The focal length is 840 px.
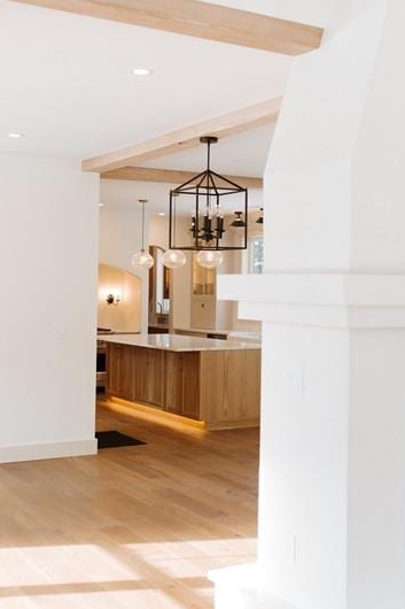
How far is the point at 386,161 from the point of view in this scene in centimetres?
310

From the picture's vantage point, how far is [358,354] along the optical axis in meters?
3.09

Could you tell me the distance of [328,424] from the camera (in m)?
3.17

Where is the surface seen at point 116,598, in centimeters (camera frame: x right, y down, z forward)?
(-39, 135, 394)

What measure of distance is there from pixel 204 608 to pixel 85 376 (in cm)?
365

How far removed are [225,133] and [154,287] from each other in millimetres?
9472

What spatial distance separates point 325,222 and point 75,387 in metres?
4.40

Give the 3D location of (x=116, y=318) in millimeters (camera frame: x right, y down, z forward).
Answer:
(-1416, 234, 13953)

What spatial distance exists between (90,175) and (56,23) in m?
3.73

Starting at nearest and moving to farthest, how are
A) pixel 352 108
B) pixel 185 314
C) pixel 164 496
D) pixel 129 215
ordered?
pixel 352 108, pixel 164 496, pixel 129 215, pixel 185 314

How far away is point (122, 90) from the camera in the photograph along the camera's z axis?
459 cm

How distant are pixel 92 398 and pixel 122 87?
3.38m

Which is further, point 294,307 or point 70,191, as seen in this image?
point 70,191

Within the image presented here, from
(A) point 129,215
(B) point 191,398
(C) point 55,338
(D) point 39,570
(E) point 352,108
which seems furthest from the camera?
(A) point 129,215

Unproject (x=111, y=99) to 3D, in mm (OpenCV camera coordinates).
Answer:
(-520, -1175, 4818)

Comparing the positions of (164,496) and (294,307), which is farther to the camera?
(164,496)

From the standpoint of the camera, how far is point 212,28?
120 inches

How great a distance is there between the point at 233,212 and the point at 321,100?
963cm

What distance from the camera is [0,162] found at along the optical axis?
22.3ft

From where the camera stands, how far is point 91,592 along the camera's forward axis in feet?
13.2

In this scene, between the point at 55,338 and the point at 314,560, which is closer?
the point at 314,560

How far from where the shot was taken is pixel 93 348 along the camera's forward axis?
23.9ft

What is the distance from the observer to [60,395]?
712cm
